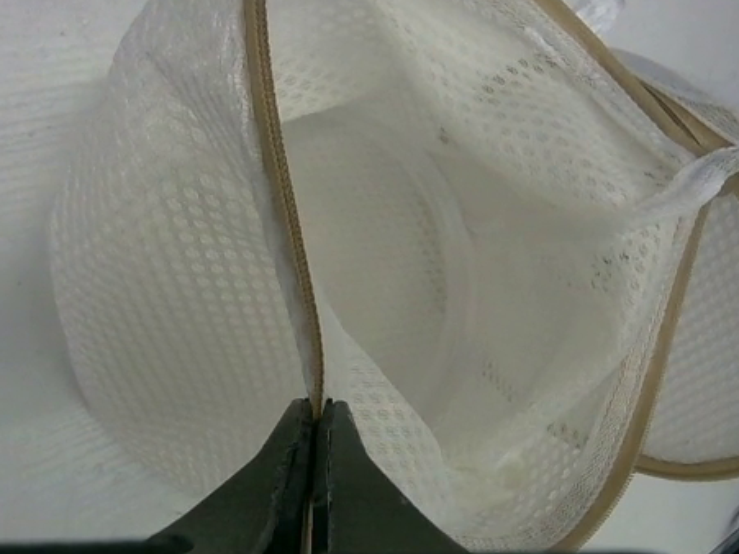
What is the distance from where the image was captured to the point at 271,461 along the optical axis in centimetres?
10.2

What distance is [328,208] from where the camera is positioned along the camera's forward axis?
249mm

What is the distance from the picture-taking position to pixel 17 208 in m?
0.203

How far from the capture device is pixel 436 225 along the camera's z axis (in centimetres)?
25.6

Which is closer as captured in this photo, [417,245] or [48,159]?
[48,159]

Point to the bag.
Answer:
(485,281)

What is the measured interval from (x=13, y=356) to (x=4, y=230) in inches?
1.61

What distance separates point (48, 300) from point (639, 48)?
0.316 metres

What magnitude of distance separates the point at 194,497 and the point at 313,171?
0.130m

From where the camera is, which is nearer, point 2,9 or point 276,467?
point 276,467

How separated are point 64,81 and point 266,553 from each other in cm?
19.2

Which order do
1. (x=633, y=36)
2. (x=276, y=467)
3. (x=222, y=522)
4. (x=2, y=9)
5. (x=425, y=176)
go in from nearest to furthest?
(x=222, y=522) → (x=276, y=467) → (x=2, y=9) → (x=425, y=176) → (x=633, y=36)

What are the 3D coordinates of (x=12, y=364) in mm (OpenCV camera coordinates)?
(-116, 29, 205)

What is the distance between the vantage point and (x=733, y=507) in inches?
16.83

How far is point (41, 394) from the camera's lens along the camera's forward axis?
209 mm

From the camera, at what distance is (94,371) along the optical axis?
0.209m

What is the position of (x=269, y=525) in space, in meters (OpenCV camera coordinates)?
(-0.012, 0.031, 0.078)

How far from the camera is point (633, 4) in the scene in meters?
0.343
